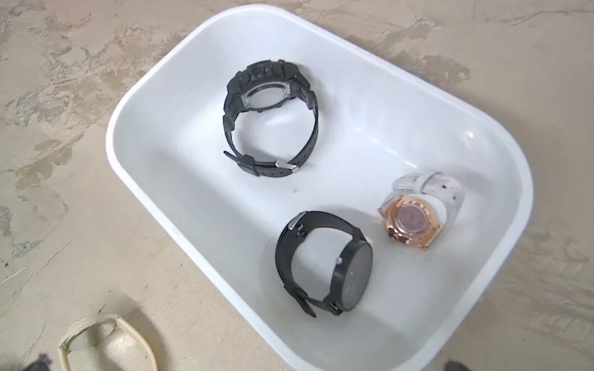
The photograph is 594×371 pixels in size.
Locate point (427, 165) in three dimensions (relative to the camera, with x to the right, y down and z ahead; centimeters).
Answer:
(8.8, -1.4, 28.7)

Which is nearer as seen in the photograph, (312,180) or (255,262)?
(255,262)

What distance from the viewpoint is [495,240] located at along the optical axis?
212 millimetres

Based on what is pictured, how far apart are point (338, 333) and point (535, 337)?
0.109 metres

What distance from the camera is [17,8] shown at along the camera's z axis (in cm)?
45.9

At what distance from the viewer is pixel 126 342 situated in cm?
26.5

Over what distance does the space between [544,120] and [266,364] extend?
25.2 centimetres

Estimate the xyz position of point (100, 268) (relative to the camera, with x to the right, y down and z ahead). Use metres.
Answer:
(-0.155, 0.061, 0.291)

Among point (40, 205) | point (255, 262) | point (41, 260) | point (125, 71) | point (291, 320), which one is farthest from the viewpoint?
point (125, 71)

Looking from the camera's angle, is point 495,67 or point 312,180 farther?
point 495,67

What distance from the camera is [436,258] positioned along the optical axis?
0.876 feet

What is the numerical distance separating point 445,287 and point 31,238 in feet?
1.047

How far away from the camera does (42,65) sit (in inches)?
15.85

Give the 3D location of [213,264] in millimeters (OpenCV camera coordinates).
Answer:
(-47, 40, 214)

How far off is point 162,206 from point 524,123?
0.261m

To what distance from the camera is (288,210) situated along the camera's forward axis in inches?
11.58

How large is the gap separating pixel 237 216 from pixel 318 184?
0.065 metres

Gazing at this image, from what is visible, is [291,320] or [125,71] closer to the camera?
[291,320]

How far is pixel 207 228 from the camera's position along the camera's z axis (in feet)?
0.952

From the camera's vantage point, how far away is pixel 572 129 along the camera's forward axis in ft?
0.982

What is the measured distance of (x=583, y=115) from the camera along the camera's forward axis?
30.4cm

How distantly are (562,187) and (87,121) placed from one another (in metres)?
0.390

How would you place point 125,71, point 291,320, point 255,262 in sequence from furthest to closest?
point 125,71, point 255,262, point 291,320
